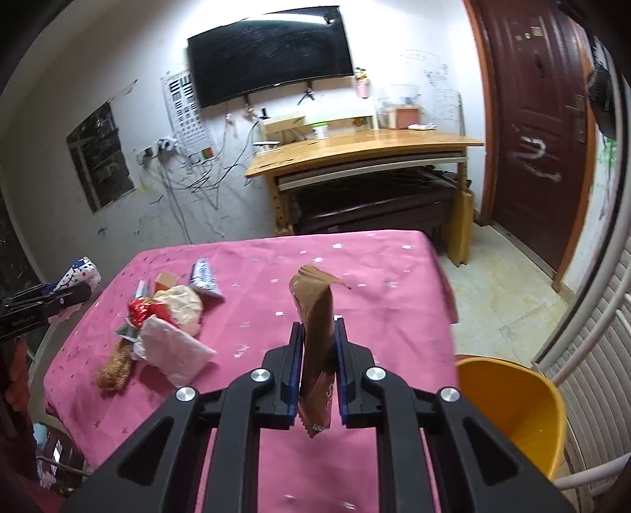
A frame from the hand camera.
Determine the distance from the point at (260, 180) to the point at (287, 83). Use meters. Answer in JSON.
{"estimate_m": 0.671}

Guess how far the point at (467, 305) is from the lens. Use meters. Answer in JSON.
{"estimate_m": 1.064}

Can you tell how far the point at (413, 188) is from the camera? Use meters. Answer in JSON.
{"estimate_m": 1.111}

